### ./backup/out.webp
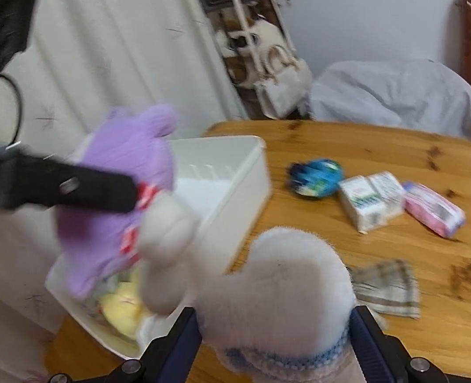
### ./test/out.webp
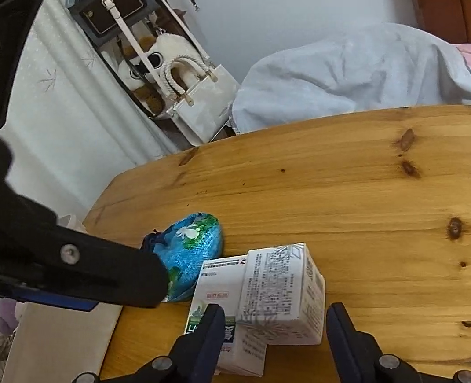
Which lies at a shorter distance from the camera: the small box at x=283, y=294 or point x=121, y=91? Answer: small box at x=283, y=294
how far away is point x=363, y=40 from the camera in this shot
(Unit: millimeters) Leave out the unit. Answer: 471
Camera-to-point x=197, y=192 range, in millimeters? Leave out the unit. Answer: 290
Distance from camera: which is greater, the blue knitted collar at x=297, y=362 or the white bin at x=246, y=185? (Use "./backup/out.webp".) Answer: white bin
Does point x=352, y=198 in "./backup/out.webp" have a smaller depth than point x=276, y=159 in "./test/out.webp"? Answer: no
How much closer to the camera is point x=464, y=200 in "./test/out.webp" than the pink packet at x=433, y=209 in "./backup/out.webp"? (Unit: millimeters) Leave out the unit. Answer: 131
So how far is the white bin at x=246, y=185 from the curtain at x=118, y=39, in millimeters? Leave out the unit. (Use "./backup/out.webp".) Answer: 420
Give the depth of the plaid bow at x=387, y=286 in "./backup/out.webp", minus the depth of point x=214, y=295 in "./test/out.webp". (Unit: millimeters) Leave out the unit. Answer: 102
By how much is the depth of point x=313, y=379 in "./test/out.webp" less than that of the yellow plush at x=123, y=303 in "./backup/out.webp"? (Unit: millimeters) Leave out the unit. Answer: 157
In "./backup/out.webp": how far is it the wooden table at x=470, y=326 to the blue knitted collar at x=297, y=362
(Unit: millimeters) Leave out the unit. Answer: 229
